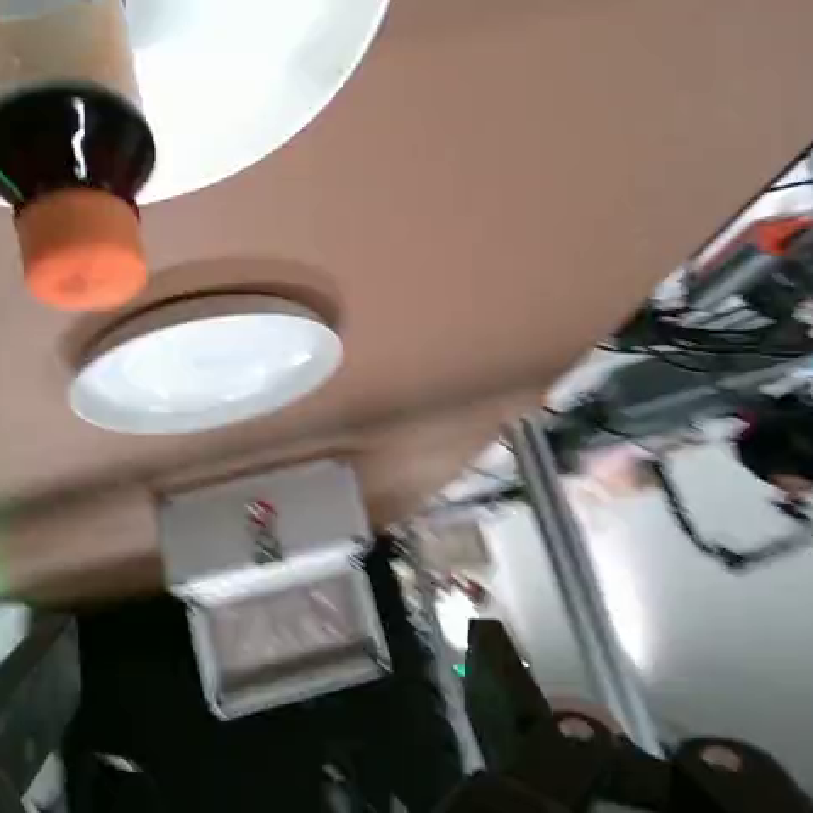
width check, the orange cap vs 47 mm: is it wider
Write 1 for yes and 0 for no.
Answer:
0
Would you say the bottle or the outer plate near (235, 73) is farther from the camera? Reply in plain English.
Answer:
The outer plate is farther.
What's the straight distance from the orange cap near (80, 243) over to the bottle near (61, 141)? Reply in plain English.
Answer:
Estimated: 21 mm.
